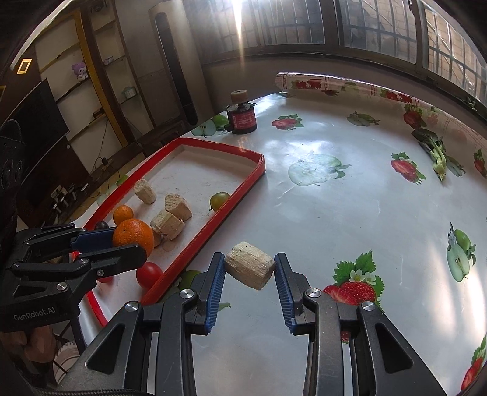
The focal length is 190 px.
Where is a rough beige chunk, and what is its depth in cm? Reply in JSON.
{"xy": [246, 263], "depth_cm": 11.1}
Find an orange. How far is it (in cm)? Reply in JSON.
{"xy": [132, 230], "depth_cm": 12.2}
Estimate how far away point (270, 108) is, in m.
0.46
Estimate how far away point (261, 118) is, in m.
0.42
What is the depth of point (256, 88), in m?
1.46
